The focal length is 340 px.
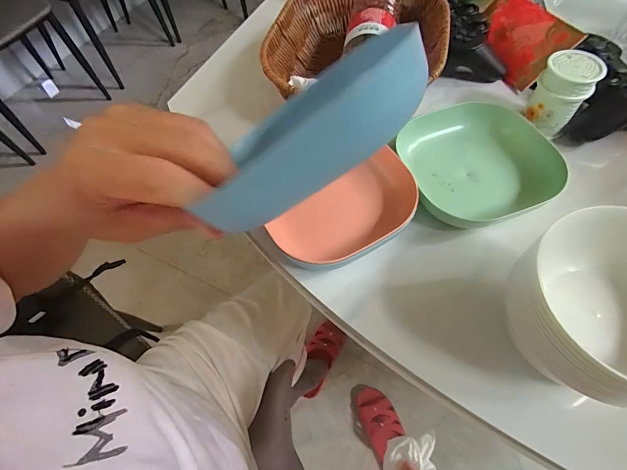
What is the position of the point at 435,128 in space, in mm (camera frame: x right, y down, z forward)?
(132, -116, 374)

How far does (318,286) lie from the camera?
0.309 meters

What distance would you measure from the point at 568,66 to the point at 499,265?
0.691 feet

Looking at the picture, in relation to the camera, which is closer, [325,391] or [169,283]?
[325,391]

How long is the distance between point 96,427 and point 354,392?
0.850m

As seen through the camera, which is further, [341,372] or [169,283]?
[169,283]

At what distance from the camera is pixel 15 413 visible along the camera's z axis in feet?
0.602

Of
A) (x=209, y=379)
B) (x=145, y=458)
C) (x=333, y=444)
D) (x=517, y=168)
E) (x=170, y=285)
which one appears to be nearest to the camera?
(x=145, y=458)

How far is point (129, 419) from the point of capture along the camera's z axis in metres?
0.230

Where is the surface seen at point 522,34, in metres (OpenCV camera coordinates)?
(0.259, -0.248, 0.426)

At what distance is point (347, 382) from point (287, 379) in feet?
1.572

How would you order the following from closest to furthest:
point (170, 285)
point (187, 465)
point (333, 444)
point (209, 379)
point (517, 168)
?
1. point (187, 465)
2. point (517, 168)
3. point (209, 379)
4. point (333, 444)
5. point (170, 285)

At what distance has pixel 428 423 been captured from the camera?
90.6cm

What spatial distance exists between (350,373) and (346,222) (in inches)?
30.62

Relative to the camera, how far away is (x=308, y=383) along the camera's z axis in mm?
930

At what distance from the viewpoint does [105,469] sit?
20.5cm

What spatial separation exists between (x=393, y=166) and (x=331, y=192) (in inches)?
2.57

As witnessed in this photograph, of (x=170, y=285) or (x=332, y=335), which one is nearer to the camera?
(x=332, y=335)

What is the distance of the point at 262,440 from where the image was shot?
48.3 centimetres

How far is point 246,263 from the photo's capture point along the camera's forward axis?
1.131m

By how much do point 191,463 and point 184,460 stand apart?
13 mm

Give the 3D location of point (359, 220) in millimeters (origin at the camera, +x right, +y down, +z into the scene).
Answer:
(43, -14, 325)

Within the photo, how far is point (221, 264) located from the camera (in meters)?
1.139
